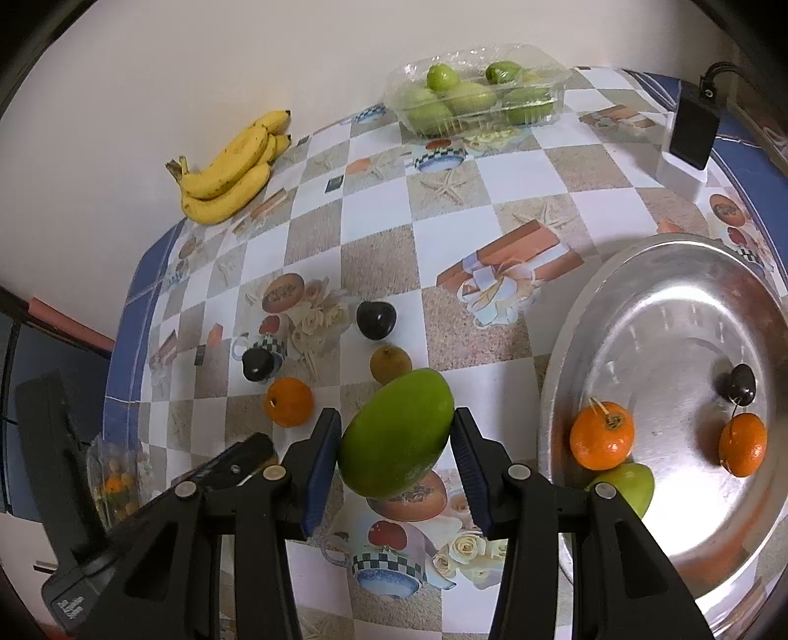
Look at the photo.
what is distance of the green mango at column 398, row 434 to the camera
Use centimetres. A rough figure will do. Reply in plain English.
The estimated depth of the green mango at column 398, row 434 from the camera is 10 cm.
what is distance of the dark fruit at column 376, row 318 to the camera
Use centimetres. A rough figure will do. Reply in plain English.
The estimated depth of the dark fruit at column 376, row 318 from the camera is 20 cm.
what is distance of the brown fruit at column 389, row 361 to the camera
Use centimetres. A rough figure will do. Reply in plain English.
The estimated depth of the brown fruit at column 389, row 361 from the camera is 18 cm.
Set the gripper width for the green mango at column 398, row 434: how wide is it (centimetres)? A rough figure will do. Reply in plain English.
The green mango at column 398, row 434 is approximately 3 cm in width.
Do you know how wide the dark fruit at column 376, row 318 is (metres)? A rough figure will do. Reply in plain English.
The physical width of the dark fruit at column 376, row 318 comes out to 0.03 m.
